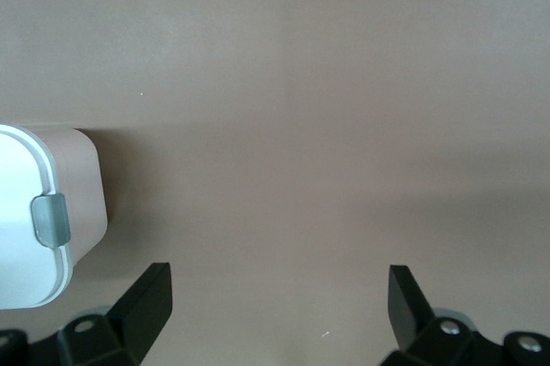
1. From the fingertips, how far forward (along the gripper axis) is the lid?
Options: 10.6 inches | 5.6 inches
10.6 inches
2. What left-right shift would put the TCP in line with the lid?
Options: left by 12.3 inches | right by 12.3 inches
left by 12.3 inches
